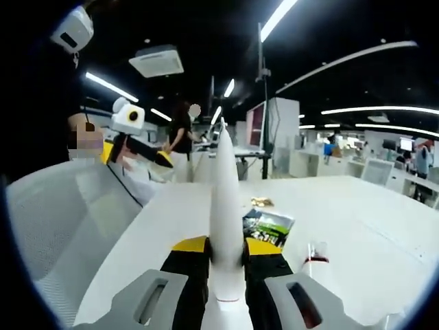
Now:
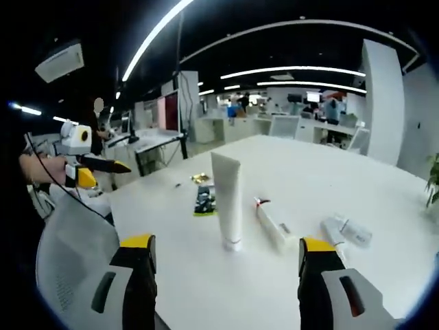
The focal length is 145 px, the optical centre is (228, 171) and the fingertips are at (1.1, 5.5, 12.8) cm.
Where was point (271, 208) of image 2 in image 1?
[325, 272]
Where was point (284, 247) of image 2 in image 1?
out of view
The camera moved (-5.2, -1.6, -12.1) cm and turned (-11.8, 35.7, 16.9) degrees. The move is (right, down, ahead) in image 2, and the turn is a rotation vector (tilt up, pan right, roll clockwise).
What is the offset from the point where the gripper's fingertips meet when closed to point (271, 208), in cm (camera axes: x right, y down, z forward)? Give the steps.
Match in image 1: (325, 272)
Lens distortion: too large to triangulate
Depth: about 30.6 cm
Right of the camera: about 9.8 cm
Down from the camera: about 8.2 cm
Offset = (right, down, depth) - fingertips = (9.8, 8.2, 30.6) - (1.1, 5.5, 12.8) = (8.7, 2.7, 17.8) cm
If I closed now, would that point be between the fingertips? no
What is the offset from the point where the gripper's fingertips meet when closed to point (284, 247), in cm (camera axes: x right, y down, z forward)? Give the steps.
Match in image 1: out of view, so can't triangulate
Depth: about 24.1 cm
Right of the camera: about 11.0 cm
Down from the camera: about 14.9 cm
Offset = (right, down, depth) - fingertips = (11.0, 14.9, 24.1) - (1.1, 5.5, 12.8) = (9.9, 9.4, 11.3) cm
If I closed now, would that point be between the fingertips? no
